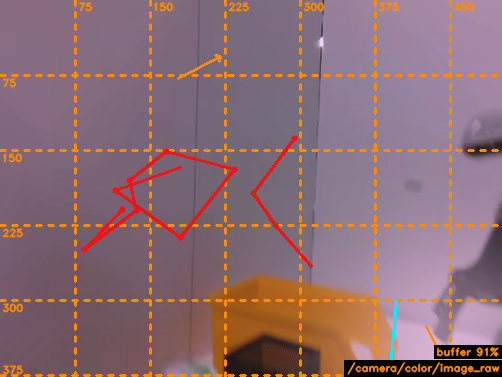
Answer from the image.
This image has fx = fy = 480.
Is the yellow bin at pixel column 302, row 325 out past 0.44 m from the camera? Yes.
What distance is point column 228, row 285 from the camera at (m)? 0.763 m or so.
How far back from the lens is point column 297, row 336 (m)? Its depth is about 0.560 m.
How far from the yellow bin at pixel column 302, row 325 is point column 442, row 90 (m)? They're about 0.560 m apart.
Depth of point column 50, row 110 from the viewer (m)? Point column 50, row 110 sits about 0.473 m away.
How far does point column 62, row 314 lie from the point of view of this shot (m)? Close to 0.504 m.
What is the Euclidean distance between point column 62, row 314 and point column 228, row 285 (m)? That's roughly 0.308 m.
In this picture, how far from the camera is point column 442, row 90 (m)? 0.885 m or so.
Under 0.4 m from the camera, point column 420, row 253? No.
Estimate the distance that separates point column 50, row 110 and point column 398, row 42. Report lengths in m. They're about 0.686 m apart.
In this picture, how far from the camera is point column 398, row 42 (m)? About 0.917 m from the camera.
